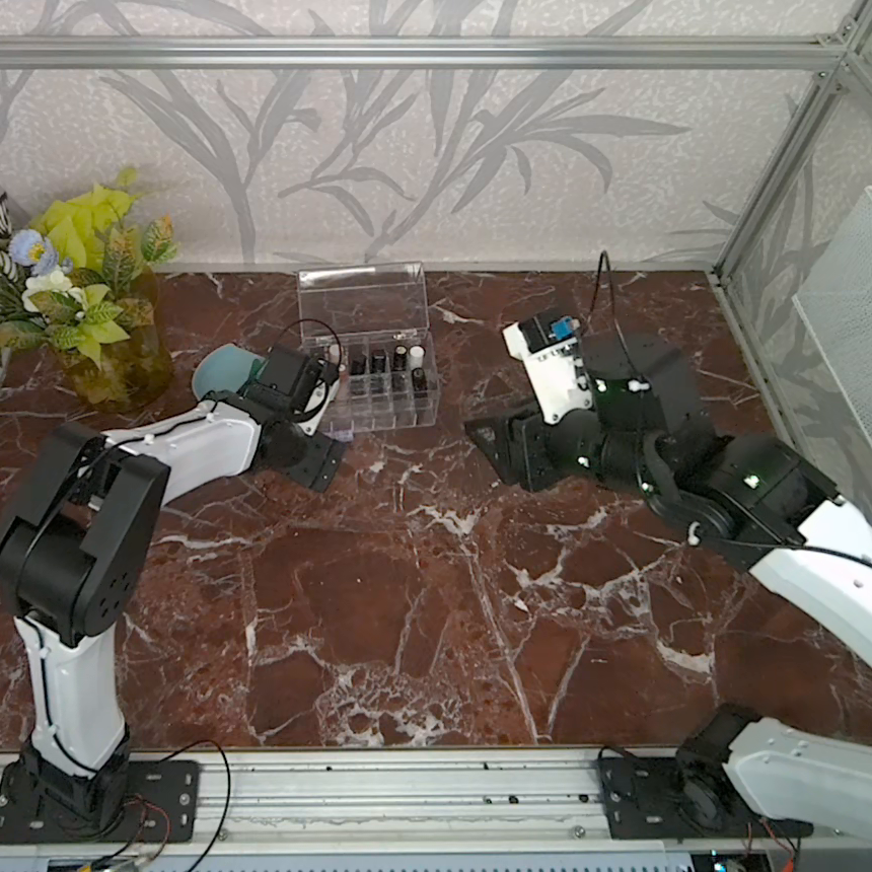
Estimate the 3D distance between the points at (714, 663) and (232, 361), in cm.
71.2
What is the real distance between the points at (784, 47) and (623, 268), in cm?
40.5
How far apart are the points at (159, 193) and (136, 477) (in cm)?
73.2
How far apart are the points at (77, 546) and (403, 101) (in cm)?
76.5
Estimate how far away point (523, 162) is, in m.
1.126
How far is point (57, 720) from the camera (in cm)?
59.4
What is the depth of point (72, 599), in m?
0.498
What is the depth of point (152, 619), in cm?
87.7
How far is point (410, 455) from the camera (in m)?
1.012
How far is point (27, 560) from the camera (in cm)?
50.9
